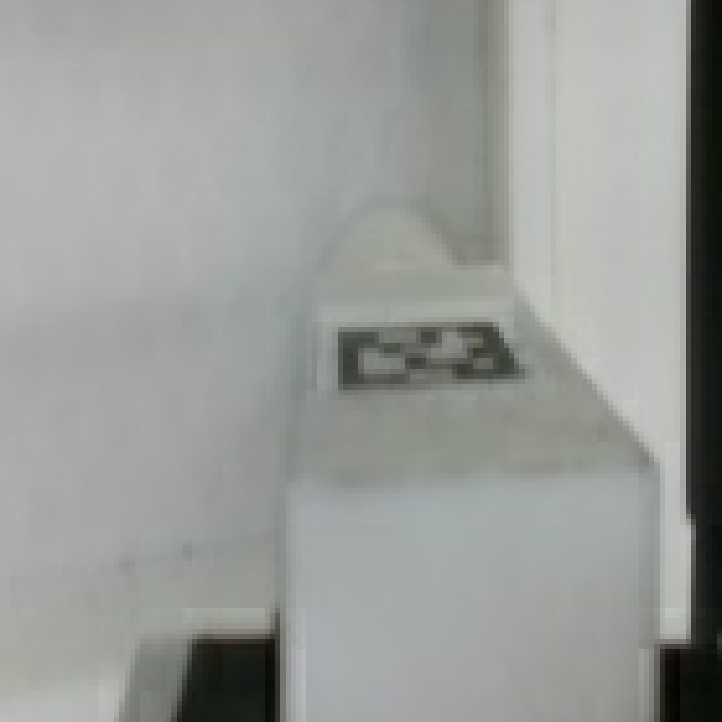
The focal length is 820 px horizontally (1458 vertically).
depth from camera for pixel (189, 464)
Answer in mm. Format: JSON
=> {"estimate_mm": 161}
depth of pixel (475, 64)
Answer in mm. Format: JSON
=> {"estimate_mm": 148}
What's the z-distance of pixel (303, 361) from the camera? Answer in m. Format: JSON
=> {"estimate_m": 0.157}
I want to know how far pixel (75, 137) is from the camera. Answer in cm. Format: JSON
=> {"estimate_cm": 15.1}
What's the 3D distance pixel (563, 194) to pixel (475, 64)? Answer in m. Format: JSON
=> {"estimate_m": 0.030}
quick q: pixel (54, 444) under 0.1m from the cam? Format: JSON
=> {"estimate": false}
